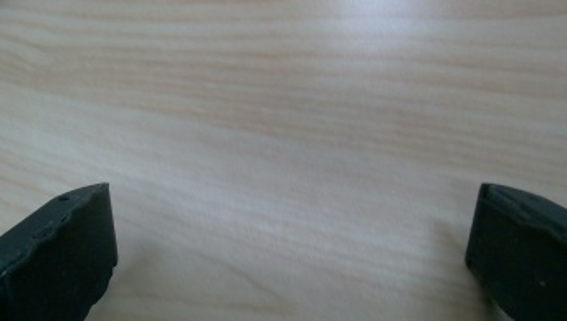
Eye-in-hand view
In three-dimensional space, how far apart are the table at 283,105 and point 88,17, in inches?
3.6in.
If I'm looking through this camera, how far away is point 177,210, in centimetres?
10.7cm.
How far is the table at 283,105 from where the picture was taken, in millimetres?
125mm.
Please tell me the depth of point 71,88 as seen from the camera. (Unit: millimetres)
128mm.
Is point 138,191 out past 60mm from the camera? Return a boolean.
True
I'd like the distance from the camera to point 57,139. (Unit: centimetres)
11.8cm.
